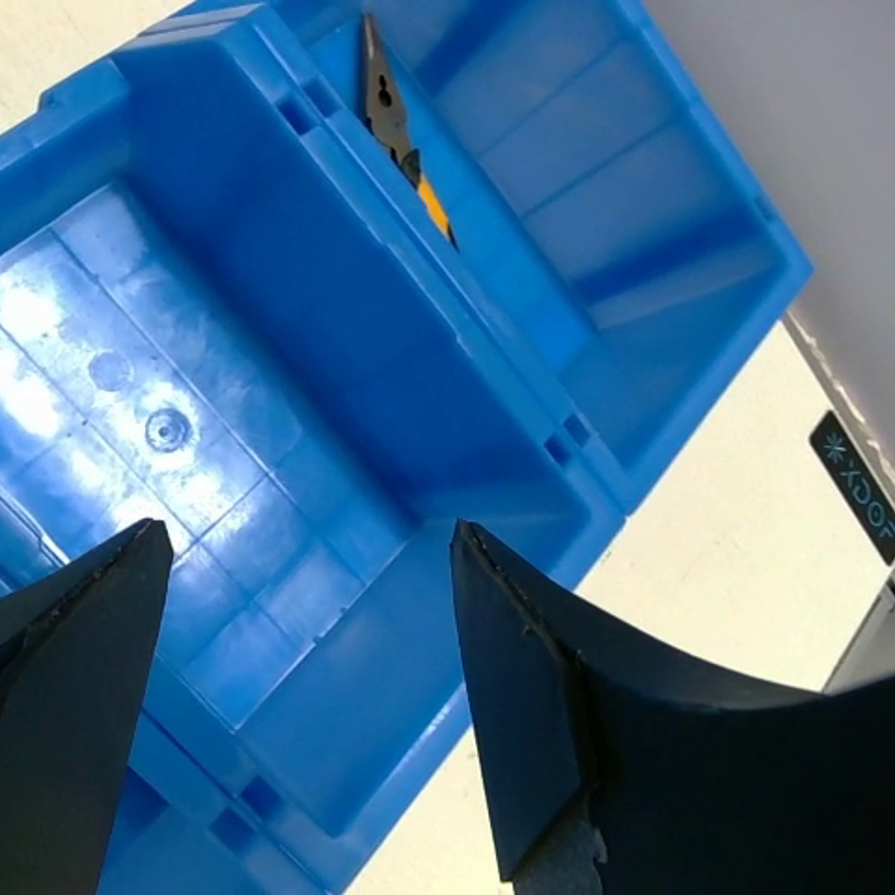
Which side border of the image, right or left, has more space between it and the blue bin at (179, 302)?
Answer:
right
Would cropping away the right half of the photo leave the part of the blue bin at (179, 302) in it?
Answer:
yes
